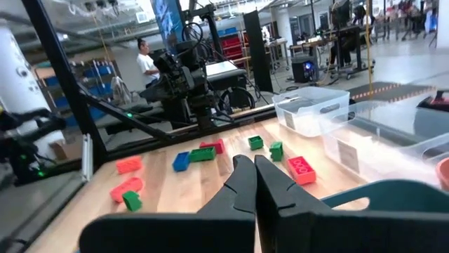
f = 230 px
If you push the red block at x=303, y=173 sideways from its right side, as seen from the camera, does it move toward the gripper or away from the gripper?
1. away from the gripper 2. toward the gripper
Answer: 2. toward the gripper
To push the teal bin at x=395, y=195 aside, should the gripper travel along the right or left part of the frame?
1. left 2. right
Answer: 2. right
